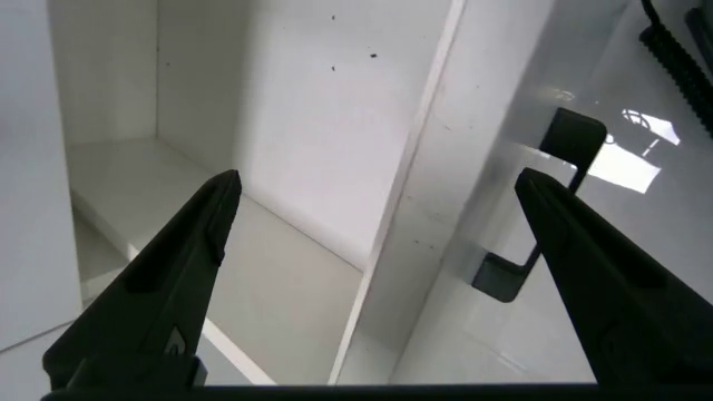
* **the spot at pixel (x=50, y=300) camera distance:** 9.7 inches
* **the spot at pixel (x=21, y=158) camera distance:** 7.8 inches
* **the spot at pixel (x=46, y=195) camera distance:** 8.5 inches
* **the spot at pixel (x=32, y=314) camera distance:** 9.5 inches
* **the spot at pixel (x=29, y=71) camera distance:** 7.3 inches
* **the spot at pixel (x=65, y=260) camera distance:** 9.5 inches
